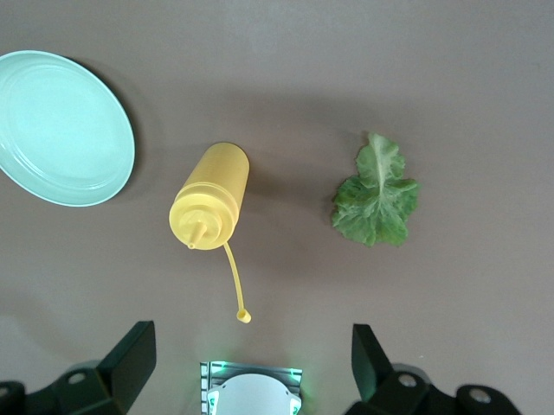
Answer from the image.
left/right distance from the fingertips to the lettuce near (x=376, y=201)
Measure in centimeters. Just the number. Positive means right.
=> 14.5
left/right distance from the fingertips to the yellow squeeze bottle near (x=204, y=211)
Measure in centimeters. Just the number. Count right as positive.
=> -5.4
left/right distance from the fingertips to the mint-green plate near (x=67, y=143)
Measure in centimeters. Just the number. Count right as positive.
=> -27.1
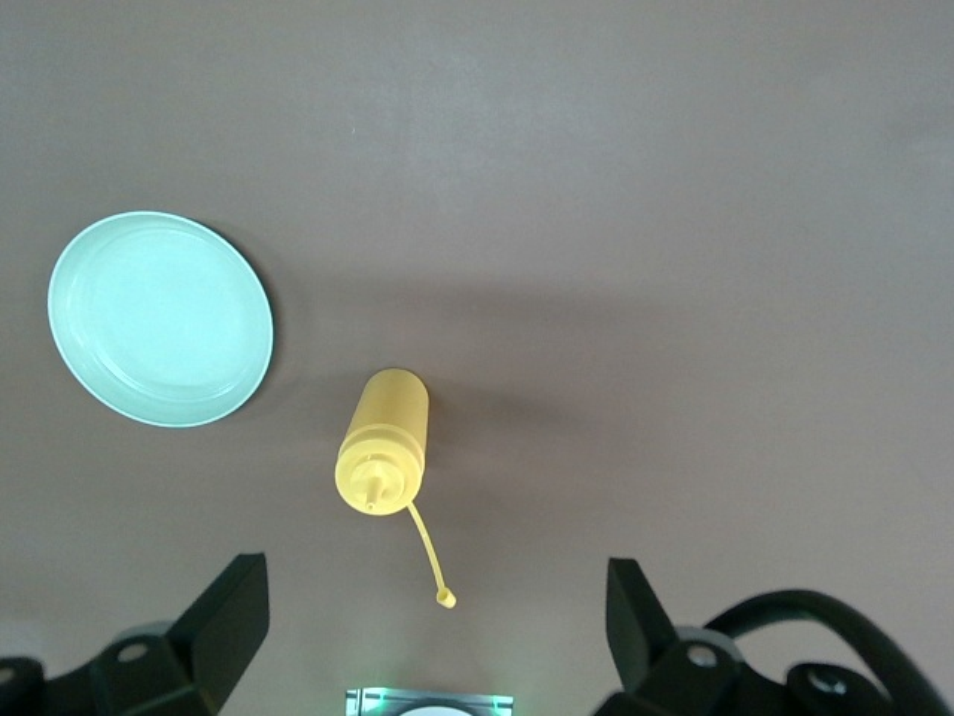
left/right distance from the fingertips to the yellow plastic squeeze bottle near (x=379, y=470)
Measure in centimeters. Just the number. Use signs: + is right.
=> -5.8
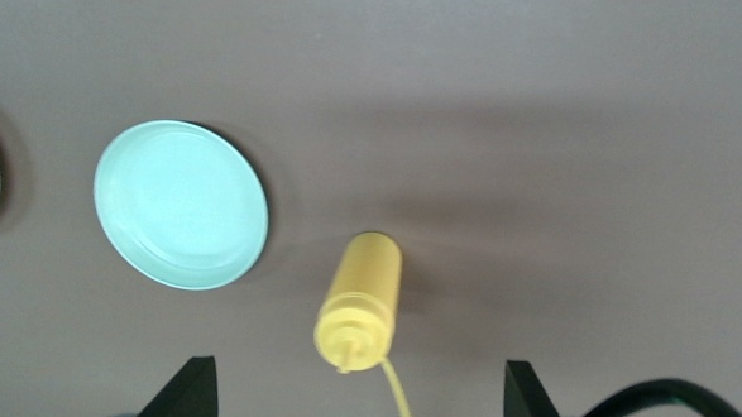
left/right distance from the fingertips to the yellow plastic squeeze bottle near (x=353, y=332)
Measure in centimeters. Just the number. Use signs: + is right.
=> -2.3
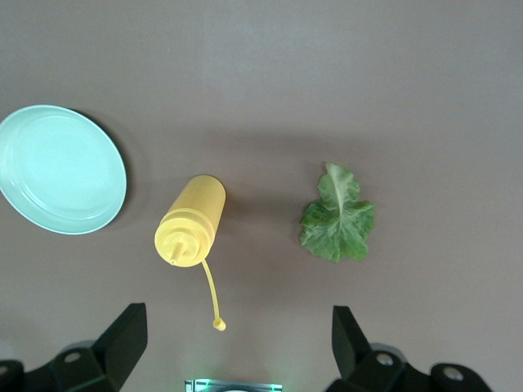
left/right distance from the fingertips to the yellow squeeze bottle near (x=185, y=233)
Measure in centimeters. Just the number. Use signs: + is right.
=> -6.9
